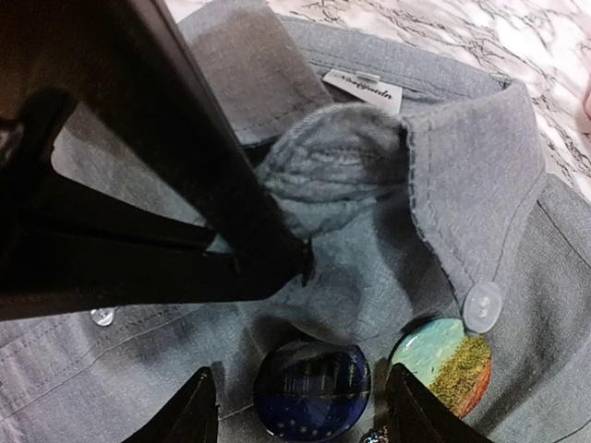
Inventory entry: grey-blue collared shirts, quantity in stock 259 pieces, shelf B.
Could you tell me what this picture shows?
A grey-blue button-up garment lies on a white marbled surface with shiny round ornaments on it, while a large black object blocks the upper left and two dark gripper tips show at the bottom.
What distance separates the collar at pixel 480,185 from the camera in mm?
75
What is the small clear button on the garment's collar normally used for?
It is normally used to fasten parts of the garment together.
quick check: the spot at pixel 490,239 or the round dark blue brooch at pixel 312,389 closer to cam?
spot at pixel 490,239
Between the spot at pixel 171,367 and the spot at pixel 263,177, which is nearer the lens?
spot at pixel 263,177
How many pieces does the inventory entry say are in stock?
The entry lists 259 pieces in stock.
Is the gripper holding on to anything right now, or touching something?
The gripper doesn't appear to be holding anything, though its dark fingertips at the bottom are on either side of a round dark blue piece.
